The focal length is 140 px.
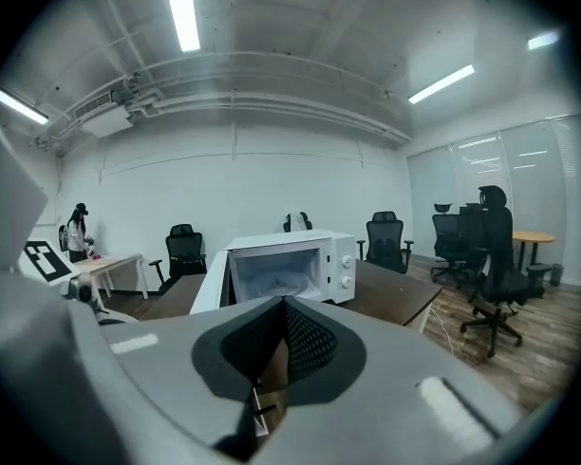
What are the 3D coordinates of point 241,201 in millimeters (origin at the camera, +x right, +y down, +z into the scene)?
(-715, -452, 2013)

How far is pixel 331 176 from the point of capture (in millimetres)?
2418

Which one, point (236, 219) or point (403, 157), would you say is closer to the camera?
point (236, 219)

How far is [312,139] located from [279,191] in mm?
1184

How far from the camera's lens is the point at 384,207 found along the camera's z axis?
2.820 meters

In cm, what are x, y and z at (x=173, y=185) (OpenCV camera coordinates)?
(-172.3, -68.8, 170.1)

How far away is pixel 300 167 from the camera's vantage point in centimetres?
224.3

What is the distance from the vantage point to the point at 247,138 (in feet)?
6.474

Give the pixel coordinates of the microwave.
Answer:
[294,259]

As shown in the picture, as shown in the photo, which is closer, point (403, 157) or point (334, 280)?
point (334, 280)

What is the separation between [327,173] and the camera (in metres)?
2.387

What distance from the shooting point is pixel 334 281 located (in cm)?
47.3

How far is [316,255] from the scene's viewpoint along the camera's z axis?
1.670ft

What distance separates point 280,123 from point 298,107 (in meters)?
0.487

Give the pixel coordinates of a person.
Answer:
(78, 231)

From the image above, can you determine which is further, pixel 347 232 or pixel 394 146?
pixel 394 146

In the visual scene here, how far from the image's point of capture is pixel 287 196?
220.3cm

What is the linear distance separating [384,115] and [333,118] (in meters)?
1.772

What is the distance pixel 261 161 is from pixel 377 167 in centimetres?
248.3
